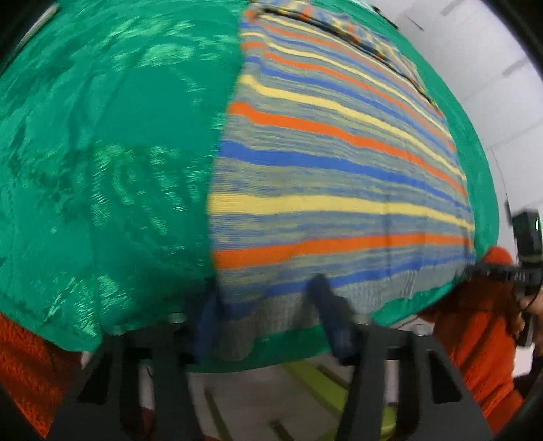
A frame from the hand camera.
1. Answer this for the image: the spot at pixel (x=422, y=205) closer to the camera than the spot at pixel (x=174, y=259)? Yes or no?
no
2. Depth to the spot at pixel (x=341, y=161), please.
11.7 cm
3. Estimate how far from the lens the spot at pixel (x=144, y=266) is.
7.4 cm
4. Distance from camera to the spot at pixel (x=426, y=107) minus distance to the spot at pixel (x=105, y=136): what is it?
14.7 cm
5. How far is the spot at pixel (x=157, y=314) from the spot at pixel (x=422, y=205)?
20.1 cm
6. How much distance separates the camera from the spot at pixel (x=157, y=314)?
7.6 cm
